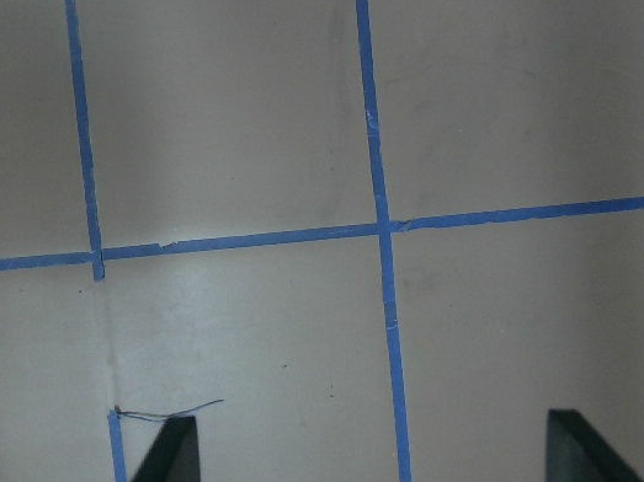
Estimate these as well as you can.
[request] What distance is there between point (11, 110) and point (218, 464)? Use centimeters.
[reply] 35.3 centimeters
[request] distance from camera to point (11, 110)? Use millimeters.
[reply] 486 millimeters
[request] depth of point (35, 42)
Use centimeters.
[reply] 48.0 centimeters
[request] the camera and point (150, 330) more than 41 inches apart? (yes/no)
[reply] no
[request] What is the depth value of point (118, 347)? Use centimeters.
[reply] 50.0 centimeters
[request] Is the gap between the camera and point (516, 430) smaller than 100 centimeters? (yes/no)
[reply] yes
